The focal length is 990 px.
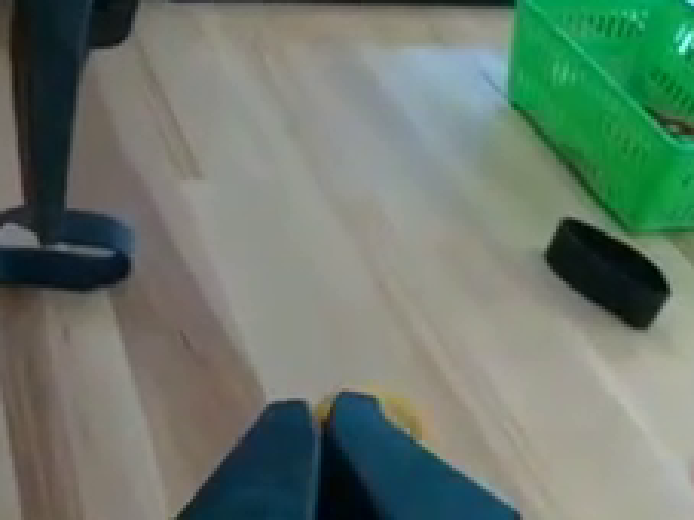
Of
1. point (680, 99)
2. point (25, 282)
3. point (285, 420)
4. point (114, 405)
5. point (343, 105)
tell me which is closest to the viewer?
point (285, 420)

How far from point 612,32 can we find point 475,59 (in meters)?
0.076

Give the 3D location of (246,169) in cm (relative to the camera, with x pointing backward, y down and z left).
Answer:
(-44.5, -4.0, 4.7)

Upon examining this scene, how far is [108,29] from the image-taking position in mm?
234

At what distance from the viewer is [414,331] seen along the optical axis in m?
0.386

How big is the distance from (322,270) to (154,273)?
6.9 centimetres

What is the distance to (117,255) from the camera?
1.174ft

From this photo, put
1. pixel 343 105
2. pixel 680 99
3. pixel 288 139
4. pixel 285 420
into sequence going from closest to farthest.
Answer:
pixel 285 420 < pixel 288 139 < pixel 343 105 < pixel 680 99

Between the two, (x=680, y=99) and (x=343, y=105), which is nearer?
(x=343, y=105)

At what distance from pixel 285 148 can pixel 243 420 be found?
173mm

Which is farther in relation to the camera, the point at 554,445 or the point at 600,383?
the point at 600,383

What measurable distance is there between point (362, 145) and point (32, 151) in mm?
312

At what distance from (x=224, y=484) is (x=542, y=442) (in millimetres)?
291

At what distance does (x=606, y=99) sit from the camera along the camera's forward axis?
1.559 ft

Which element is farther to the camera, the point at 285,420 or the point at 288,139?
the point at 288,139

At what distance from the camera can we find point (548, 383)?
382 mm

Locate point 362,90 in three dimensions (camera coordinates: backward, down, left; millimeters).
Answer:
(-529, -89, -6)

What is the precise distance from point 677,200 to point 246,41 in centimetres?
23.7

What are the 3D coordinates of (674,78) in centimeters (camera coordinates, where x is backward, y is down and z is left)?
(-57.4, -10.0, -17.8)

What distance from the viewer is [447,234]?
1.453 feet

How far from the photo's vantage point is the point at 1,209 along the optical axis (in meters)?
0.380

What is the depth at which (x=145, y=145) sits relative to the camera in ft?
1.450

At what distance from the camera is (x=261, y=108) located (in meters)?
0.491
